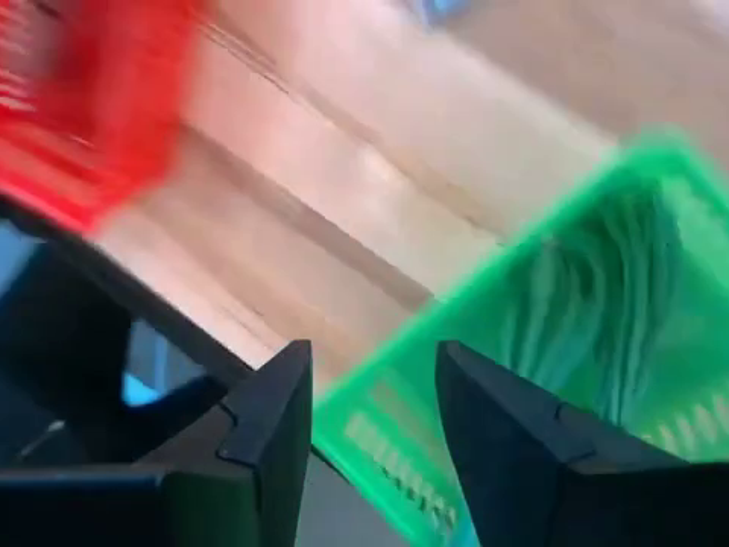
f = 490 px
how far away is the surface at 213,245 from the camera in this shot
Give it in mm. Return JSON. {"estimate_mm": 245}
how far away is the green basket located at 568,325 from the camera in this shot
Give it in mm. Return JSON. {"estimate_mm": 197}
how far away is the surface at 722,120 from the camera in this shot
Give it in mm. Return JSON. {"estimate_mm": 173}
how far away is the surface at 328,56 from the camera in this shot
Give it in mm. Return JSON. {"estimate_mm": 202}
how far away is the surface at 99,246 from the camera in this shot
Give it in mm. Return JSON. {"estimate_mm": 267}
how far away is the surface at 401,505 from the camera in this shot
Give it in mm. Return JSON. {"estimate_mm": 195}
